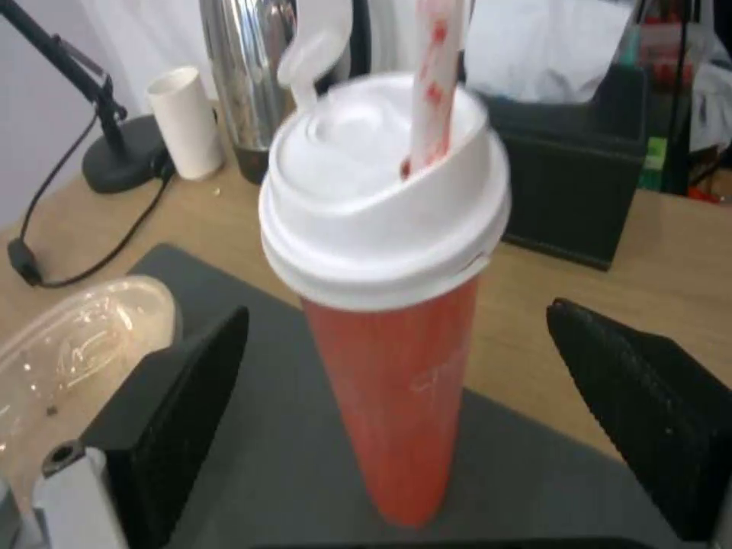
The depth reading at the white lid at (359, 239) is 4.2 in.
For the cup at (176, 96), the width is 2.7 in.
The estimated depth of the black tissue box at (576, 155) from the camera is 11.7 in.
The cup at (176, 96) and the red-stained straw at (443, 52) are 18.5 in apart.
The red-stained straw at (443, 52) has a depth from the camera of 3.3 in.
